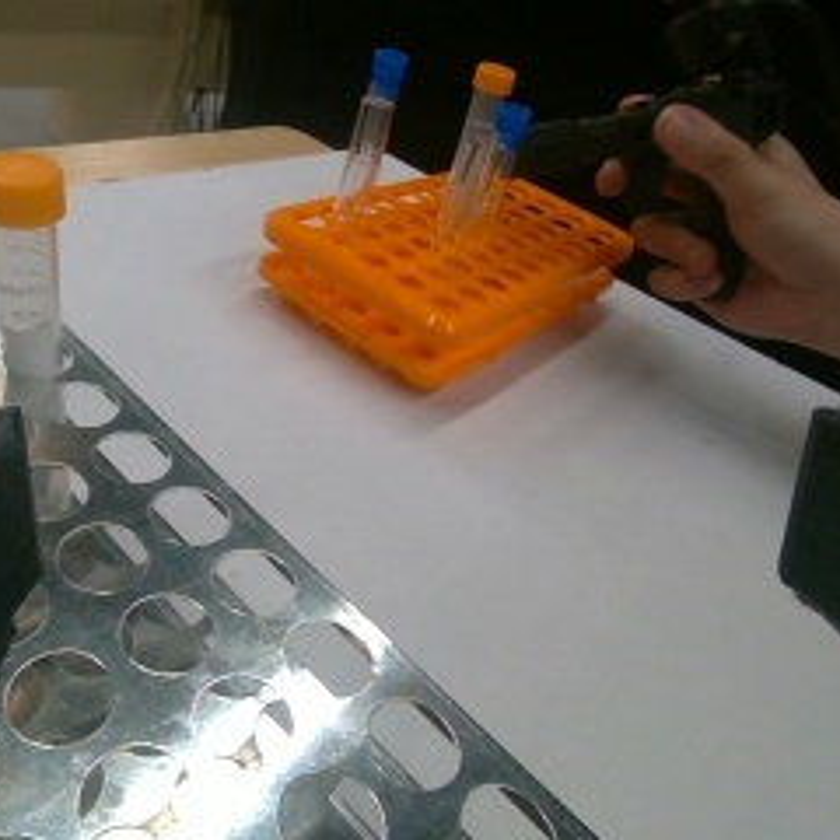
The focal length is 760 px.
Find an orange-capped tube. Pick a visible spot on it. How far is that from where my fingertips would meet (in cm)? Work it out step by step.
Where the fingertips would meet: pixel (395, 433), depth ~ 11.2 cm
Orange-capped tube: pixel (15, 183), depth ~ 17.1 cm
Ahead = object depth - fingertip depth = 17.1 - 11.2 = 5.9 cm
Right of the fingertips ~ -8.1 cm
Down from the fingertips ~ -5.5 cm
Straight-line distance = sqrt(ahead**2 + right**2 + down**2) = sqrt(5.9**2 + (-8.1)**2 + (-5.5)**2) = 11.4 cm
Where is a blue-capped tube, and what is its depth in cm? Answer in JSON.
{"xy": [386, 64], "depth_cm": 36.9}
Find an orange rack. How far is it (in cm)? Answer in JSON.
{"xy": [428, 302], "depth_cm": 35.4}
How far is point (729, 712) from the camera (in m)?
0.269
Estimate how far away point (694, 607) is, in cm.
30.8
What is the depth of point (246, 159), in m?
0.638
